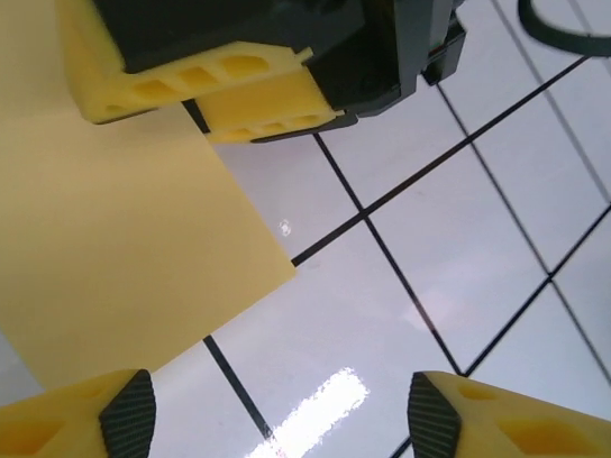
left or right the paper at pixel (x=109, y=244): left
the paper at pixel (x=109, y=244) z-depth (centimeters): 16.0
